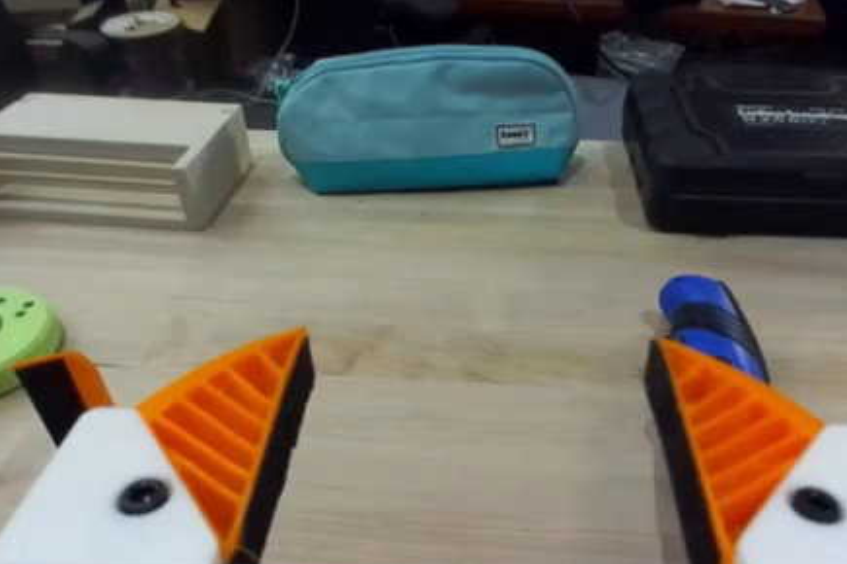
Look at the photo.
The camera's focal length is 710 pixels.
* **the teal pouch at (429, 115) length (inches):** 9.3
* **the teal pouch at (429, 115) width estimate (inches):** 4.3
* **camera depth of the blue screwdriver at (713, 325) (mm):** 385
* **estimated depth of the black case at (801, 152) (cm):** 48.9
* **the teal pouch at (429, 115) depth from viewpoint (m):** 0.545
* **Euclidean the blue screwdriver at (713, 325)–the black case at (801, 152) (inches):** 7.3
